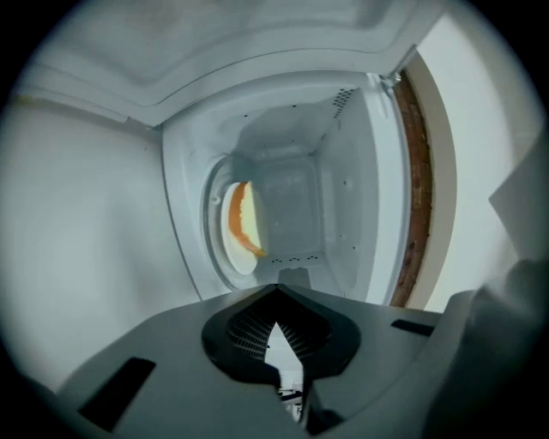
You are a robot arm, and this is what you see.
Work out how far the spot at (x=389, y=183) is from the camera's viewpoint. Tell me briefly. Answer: Roughly 8.7 centimetres from the viewpoint.
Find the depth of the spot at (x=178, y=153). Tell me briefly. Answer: Its depth is about 10.7 centimetres.
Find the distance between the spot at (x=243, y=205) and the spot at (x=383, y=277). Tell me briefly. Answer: I get 19.3 centimetres.
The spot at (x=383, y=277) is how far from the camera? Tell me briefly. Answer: That's 10.7 centimetres.
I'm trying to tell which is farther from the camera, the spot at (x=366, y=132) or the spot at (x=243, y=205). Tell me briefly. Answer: The farther one is the spot at (x=243, y=205).
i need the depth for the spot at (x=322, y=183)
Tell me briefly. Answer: Roughly 30.5 centimetres from the viewpoint.
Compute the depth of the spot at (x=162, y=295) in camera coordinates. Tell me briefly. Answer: Close to 10.2 centimetres.
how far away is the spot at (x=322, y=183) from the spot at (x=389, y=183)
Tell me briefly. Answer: My estimate is 22.7 centimetres.
